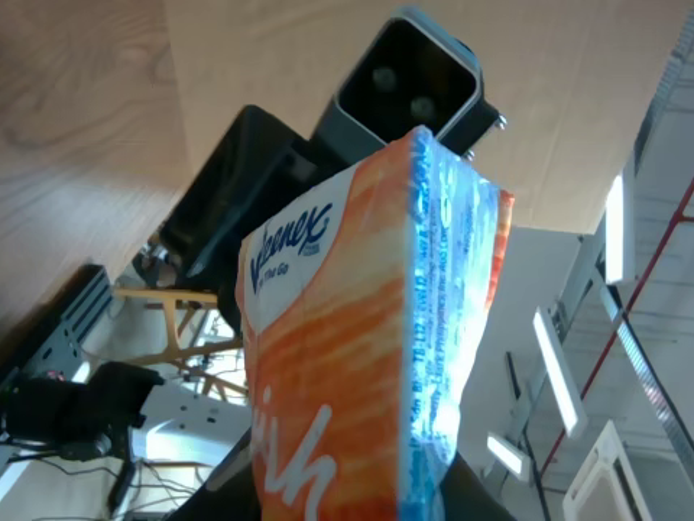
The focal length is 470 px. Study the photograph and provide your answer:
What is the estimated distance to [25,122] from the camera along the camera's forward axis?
18.85 inches

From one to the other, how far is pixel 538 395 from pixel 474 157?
4.376 meters

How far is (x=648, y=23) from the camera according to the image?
2.281 feet

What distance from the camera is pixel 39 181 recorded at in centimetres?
50.9

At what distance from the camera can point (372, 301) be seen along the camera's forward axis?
0.195 ft

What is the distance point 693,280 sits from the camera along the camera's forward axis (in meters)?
3.254

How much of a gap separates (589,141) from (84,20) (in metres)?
0.772

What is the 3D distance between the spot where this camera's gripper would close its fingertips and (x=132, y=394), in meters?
0.416

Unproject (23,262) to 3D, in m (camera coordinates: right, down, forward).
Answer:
(-0.352, 0.002, 0.499)

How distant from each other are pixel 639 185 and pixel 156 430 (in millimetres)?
3590

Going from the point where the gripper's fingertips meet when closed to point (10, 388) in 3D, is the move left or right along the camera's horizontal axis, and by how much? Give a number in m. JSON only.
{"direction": "left", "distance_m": 0.333}

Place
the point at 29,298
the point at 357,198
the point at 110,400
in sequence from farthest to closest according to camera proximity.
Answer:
the point at 29,298 → the point at 110,400 → the point at 357,198

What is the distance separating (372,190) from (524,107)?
812mm

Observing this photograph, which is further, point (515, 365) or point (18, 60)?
point (515, 365)

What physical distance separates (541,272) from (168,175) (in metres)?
4.001

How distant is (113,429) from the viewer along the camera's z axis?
420 mm

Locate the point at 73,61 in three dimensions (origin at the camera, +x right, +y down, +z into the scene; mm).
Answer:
(-324, -235, 542)

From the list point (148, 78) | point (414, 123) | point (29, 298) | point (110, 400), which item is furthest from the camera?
point (148, 78)

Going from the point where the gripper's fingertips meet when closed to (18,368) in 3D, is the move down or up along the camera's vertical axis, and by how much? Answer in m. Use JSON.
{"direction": "down", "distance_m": 0.078}

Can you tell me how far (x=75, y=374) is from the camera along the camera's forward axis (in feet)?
1.862

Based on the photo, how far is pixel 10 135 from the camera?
1.513 ft

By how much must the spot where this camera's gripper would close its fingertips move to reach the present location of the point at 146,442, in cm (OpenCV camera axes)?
(-17.9, 13.1, 32.5)

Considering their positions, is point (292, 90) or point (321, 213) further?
point (292, 90)

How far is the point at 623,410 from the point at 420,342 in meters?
4.744

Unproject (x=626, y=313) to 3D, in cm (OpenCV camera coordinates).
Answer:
(203.2, 38.4, 343.7)

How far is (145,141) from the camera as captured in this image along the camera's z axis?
2.399 feet

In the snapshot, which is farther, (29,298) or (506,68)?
(506,68)
